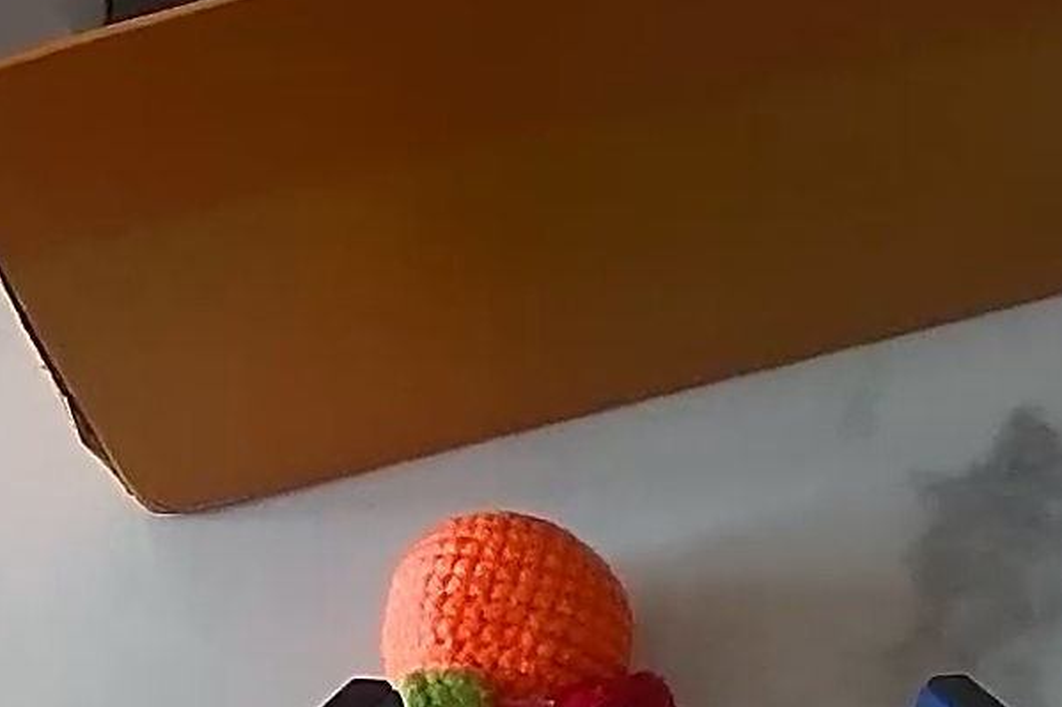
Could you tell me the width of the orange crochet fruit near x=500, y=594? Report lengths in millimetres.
My estimate is 39 millimetres.

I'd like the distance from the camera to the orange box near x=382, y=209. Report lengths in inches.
I'd say 8.3 inches.

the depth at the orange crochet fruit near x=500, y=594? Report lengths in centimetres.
It's roughly 20.2 centimetres from the lens.

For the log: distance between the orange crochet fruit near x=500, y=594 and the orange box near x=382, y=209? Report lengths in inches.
I'd say 2.5 inches.

